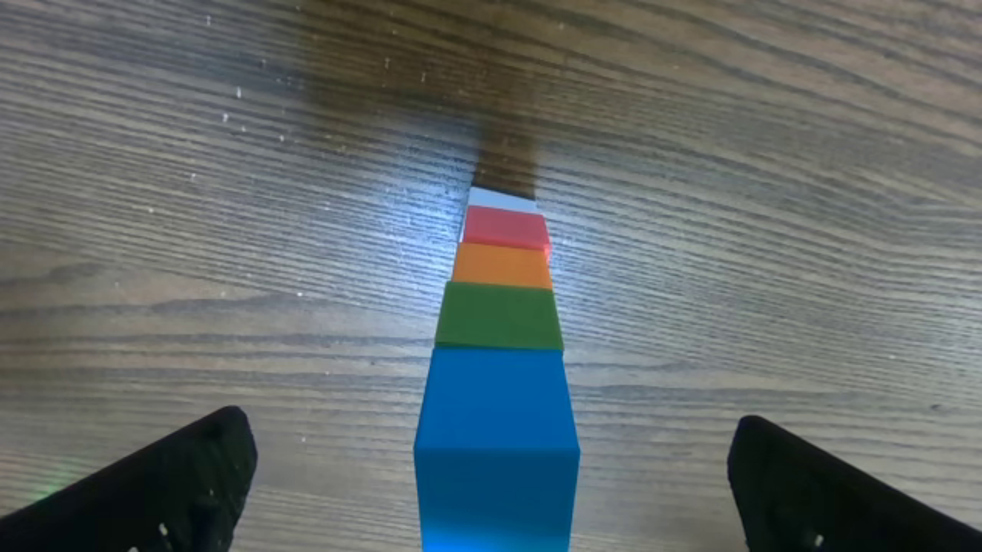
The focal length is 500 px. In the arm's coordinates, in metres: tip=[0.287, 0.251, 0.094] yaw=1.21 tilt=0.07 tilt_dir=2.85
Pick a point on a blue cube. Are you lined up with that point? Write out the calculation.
Blue cube: pixel (497, 437)
Where the gripper would land: (490, 435)
Gap right in the image ≈ 0.001 m
Gap up in the image ≈ 0.008 m
Image right, in the arm's axes = (cos(yaw), sin(yaw)) = (cos(1.21), sin(1.21)) = (0.353, 0.936)
Image up, in the arm's axes = (-sin(yaw), cos(yaw)) = (-0.936, 0.353)
Move = gap right * image right + gap up * image up = 0.001 * (0.353, 0.936) + 0.008 * (-0.936, 0.353) = (-0.007, 0.004) m
New position = tip + move = (0.287, 0.251) + (-0.007, 0.004) = (0.280, 0.255) m
Distance to move = sqrt((-0.007)^2 + 0.004^2) = 0.008 m
Lined up (within 0.02 m)? 0.008 < 0.02, so yes
